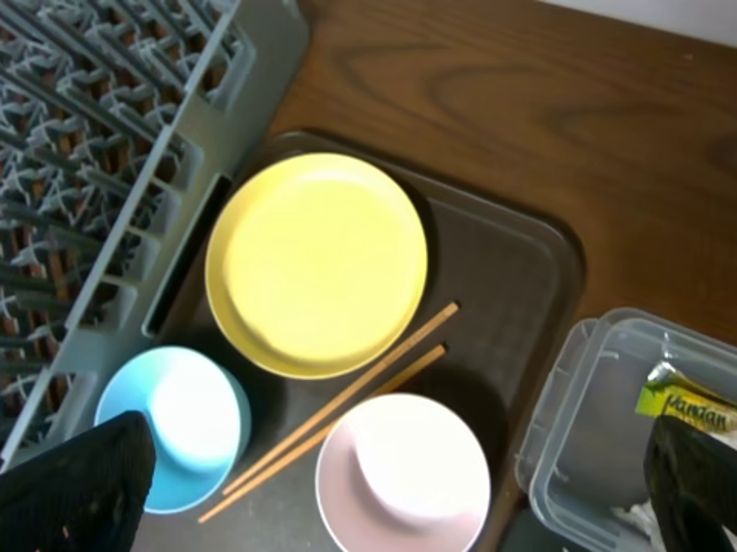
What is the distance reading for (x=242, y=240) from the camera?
0.442 m

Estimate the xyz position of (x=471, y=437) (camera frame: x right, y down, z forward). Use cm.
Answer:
(7.1, 11.1, 33.9)

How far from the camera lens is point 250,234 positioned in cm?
44.2

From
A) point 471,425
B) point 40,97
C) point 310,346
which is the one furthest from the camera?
point 40,97

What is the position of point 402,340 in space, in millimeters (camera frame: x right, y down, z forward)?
(28, 52, 403)

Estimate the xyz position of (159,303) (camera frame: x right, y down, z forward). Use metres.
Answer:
(-0.172, 0.023, 0.421)

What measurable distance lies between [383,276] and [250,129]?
177 millimetres

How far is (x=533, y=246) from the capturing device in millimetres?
395

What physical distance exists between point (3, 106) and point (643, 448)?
0.635 m

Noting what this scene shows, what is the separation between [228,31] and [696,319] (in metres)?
0.419

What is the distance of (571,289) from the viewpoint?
0.383 m

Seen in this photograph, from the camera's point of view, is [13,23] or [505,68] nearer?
[505,68]

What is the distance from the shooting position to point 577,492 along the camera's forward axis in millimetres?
352

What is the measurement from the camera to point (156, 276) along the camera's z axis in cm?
40.6

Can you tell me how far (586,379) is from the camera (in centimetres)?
29.2

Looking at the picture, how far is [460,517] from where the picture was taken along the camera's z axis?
35.2 cm

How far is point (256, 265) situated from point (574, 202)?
0.893 feet

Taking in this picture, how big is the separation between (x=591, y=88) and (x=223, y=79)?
0.303 metres

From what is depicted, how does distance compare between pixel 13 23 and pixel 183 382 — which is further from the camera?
pixel 13 23

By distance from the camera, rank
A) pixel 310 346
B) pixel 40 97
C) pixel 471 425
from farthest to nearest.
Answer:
pixel 40 97 > pixel 310 346 > pixel 471 425

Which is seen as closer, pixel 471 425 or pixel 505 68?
pixel 471 425

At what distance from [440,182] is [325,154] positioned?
0.101m

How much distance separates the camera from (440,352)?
393 millimetres
